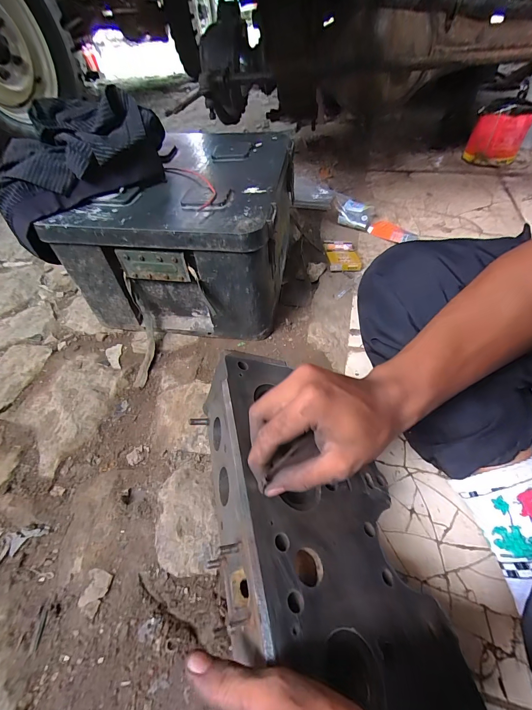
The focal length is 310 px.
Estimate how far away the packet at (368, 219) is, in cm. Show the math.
Opposite edges: (334, 207), (416, 238)
Physical span ≈ 22.3 cm
Span in the image = √((416 − 334)² + (238 − 207)²) = 88 px
Depth = focal length × physical span / span in the image = 310 × 22.3 / 88 = 78.6 cm
